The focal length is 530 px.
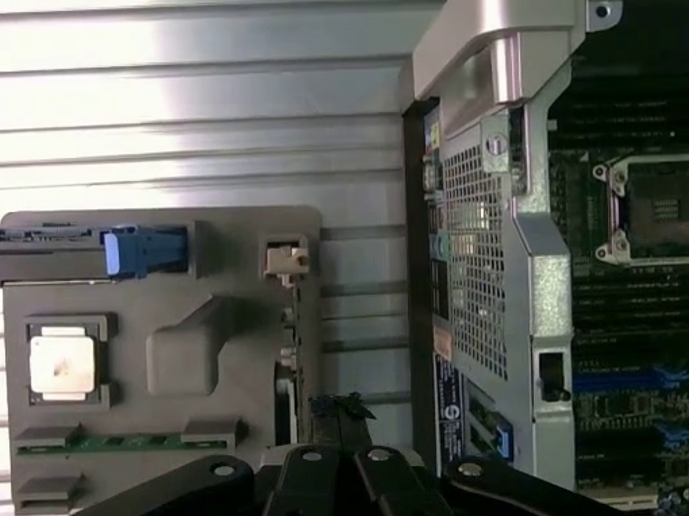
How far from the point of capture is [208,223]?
0.36m

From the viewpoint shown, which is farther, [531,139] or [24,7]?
[24,7]

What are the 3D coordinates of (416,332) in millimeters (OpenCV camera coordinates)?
(49, 51, 366)

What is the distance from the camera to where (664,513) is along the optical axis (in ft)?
1.25

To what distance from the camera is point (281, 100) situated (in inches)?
14.51

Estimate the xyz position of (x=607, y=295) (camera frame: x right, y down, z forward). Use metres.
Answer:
(0.179, 0.025, 0.372)

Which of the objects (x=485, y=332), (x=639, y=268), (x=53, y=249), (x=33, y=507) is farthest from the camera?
(x=639, y=268)

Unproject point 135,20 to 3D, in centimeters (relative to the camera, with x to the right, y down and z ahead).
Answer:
(-14.5, -16.5, 35.7)

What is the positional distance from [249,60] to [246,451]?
0.27 m

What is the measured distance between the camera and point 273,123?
36.9 cm

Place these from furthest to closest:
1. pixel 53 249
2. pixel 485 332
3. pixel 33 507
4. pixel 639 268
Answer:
1. pixel 639 268
2. pixel 33 507
3. pixel 485 332
4. pixel 53 249

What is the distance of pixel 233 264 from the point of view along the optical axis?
1.197 feet

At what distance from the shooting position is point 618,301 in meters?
0.37

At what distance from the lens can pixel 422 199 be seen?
14.17 inches

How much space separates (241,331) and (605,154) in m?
0.28

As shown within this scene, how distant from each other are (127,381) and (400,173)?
23.9 centimetres

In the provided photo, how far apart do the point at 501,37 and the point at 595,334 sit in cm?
23.7

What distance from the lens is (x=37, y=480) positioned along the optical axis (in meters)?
0.35

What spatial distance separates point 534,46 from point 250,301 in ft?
0.78

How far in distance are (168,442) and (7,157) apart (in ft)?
0.74

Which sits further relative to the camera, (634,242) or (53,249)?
(634,242)

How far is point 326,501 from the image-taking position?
0.288 feet

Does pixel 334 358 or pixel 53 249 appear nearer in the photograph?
pixel 53 249
